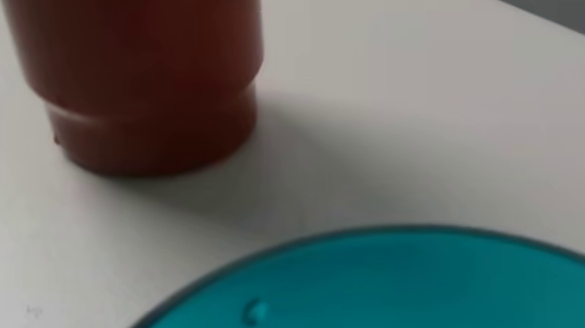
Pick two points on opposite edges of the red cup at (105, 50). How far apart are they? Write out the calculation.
Real span ≈ 7.2 cm
Edges: (18, 50), (263, 50)
Span in pixels = 263 - 18 = 245 px
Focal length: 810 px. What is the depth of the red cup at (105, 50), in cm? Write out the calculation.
Depth = focal length * real span / span in pixels = 810 * 7.2 / 245 = 23.8 cm
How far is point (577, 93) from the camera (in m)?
0.308
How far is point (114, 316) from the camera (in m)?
0.219
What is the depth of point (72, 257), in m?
0.236
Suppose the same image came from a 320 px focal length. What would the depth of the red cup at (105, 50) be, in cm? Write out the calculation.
Depth = focal length * real span / span in pixels = 320 * 7.2 / 245 = 9.4 cm
